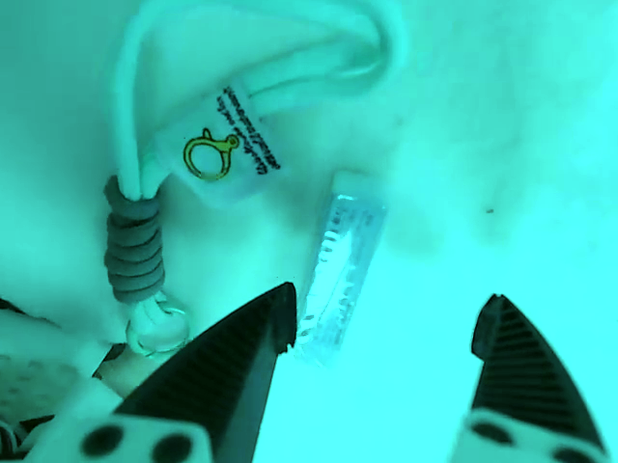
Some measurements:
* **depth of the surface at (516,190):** 149 millimeters
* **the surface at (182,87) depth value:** 142 millimeters
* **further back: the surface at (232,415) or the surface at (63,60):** The surface at (63,60)
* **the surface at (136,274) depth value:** 168 millimeters
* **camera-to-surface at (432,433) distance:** 208 millimeters
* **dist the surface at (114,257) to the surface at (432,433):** 163 millimeters
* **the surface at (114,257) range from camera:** 167 millimeters
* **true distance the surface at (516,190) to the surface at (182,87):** 117 millimeters
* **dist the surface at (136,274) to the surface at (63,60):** 78 millimeters
